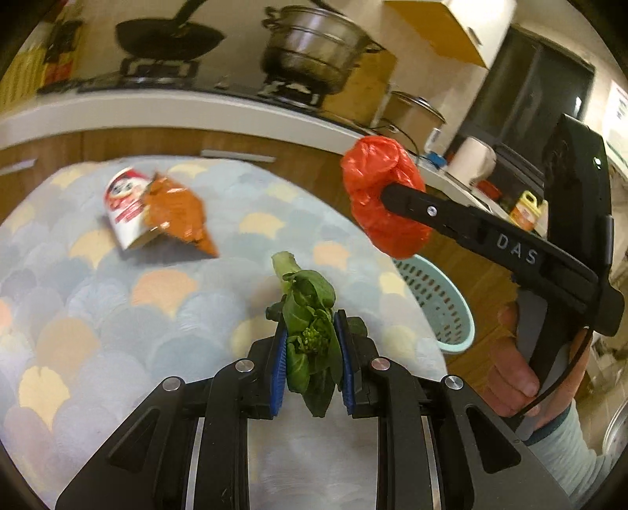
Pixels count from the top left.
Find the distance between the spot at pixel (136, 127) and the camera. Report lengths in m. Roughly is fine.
0.26m

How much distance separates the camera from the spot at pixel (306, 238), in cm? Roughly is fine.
30cm

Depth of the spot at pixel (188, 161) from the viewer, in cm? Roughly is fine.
32cm

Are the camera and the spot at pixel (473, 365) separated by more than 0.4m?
Yes

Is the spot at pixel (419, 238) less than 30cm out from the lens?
Yes

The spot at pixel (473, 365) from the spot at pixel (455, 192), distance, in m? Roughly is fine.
0.66m

